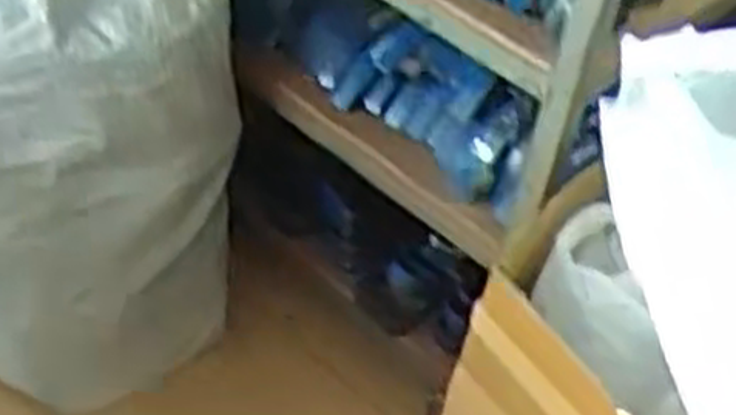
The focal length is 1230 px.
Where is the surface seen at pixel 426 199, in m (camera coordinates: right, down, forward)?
(0.077, -0.010, 1.627)

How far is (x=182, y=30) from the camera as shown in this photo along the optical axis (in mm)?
1531

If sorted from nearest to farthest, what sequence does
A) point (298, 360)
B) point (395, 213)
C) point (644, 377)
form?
1. point (644, 377)
2. point (395, 213)
3. point (298, 360)

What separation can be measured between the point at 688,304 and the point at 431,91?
49.1 cm

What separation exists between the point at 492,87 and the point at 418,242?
0.26m

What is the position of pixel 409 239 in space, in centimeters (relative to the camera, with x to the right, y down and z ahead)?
(5.8, 4.5, 173.0)

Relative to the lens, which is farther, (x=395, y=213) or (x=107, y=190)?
(x=395, y=213)

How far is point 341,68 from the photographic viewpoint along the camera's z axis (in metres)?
1.64

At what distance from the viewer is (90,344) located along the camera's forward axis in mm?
1609

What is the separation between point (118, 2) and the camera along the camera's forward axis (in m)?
1.50

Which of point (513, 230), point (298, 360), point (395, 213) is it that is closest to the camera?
point (513, 230)

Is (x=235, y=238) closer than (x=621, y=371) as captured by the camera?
No

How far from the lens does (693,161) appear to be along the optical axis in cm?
117.6

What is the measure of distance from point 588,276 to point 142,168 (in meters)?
0.57

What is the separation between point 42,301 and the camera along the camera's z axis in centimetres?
159.1

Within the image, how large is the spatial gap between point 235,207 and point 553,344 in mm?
761

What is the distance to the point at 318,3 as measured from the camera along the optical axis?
1.61 metres

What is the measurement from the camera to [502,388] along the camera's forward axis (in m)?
1.35

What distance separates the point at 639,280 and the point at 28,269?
766mm

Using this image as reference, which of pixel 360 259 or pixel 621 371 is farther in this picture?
pixel 360 259

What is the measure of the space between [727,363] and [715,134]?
26.1 centimetres

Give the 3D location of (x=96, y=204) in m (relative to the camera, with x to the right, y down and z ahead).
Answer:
(-0.339, -0.004, 1.535)

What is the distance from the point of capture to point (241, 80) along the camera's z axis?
1766mm
